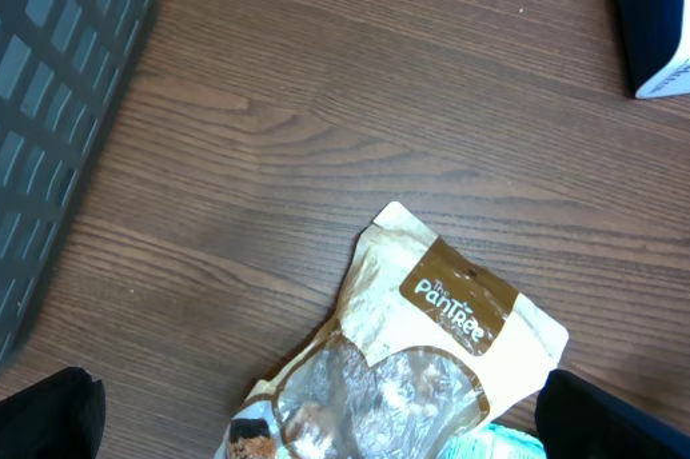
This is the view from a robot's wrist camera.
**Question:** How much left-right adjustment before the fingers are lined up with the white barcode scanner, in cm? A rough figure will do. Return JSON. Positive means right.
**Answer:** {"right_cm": 25}

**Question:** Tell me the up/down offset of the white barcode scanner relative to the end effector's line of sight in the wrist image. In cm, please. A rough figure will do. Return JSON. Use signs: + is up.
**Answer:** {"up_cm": 7}

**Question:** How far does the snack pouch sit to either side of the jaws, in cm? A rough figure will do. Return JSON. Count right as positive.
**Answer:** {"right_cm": 9}

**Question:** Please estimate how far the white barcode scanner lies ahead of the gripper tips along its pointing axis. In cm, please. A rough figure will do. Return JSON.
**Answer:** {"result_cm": 26}

